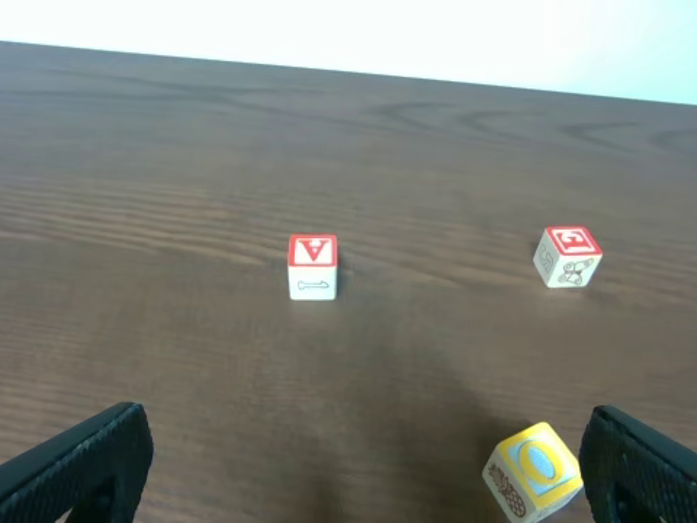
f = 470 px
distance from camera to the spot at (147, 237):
34.7 cm.
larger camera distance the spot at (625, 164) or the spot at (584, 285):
The spot at (625, 164).
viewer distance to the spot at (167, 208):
37.2 cm.
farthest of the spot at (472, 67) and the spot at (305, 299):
The spot at (472, 67).
